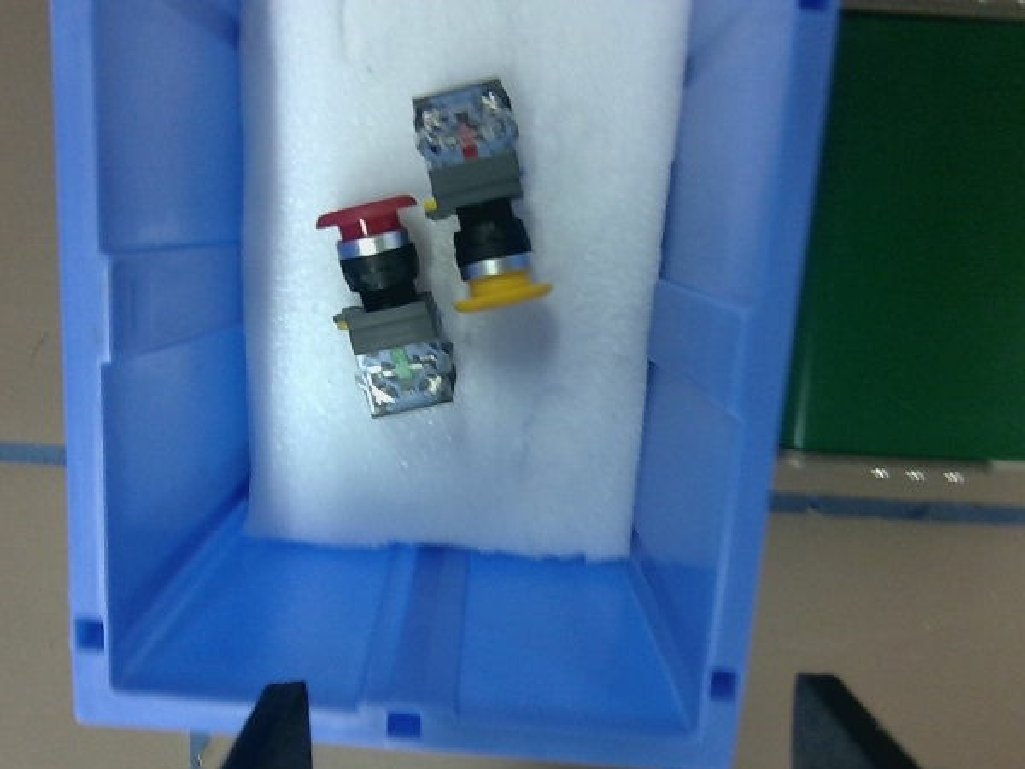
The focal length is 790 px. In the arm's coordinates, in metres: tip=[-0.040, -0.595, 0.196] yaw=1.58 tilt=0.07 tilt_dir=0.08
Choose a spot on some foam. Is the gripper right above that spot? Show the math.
Foam: pixel (521, 465)
Spot straight below the gripper: (513, 475)
Error right in the image ≈ 0.004 m
Error up in the image ≈ 0.004 m
Image right, in the arm's axes = (cos(yaw), sin(yaw)) = (cos(1.58), sin(1.58)) = (-0.009, 1.000)
Image up, in the arm's axes = (-sin(yaw), cos(yaw)) = (-1.000, -0.009)
Move = error right · image right + error up · image up = 0.004 · (-0.009, 1.000) + 0.004 · (-1.000, -0.009) = (-0.004, 0.004) m
Goal = tip + move = (-0.040, -0.595) + (-0.004, 0.004) = (-0.044, -0.591) m
Distance to move = √((-0.004)² + 0.004²) = 0.006 m
Lined up (within 0.02 m)? 0.006 < 0.02, so yes
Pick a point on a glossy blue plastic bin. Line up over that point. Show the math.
Glossy blue plastic bin: pixel (422, 648)
Spot straight below the gripper: (513, 475)
Error right in the image ≈ -0.034 m
Error up in the image ≈ -0.044 m
Image right, in the arm's axes = (cos(yaw), sin(yaw)) = (cos(1.58), sin(1.58)) = (-0.009, 1.000)
Image up, in the arm's axes = (-sin(yaw), cos(yaw)) = (-1.000, -0.009)
Move = error right · image right + error up · image up = -0.034 · (-0.009, 1.000) + (-0.044) · (-1.000, -0.009) = (0.044, -0.034) m
Goal = tip + move = (-0.040, -0.595) + (0.044, -0.034) = (0.004, -0.629) m
Distance to move = √(0.044² + (-0.034)²) = 0.056 m
Lined up before moving (within 0.02 m)? 0.056 ≥ 0.02, so no
